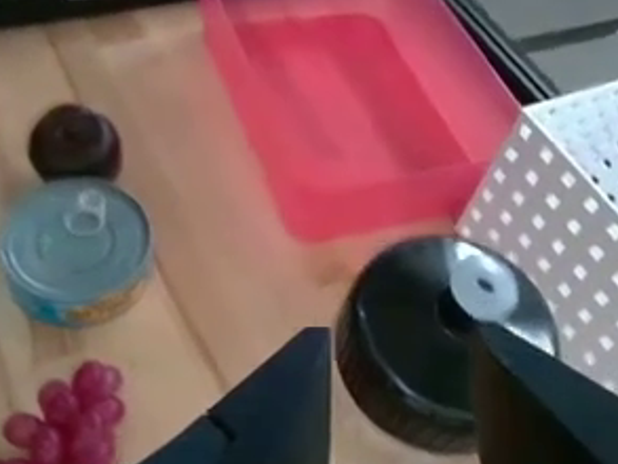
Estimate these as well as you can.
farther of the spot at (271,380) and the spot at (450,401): spot at (450,401)
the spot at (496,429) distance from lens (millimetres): 91
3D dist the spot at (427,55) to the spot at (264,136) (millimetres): 204
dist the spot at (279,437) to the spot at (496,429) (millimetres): 36
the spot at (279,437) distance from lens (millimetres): 69
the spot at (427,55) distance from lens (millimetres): 594
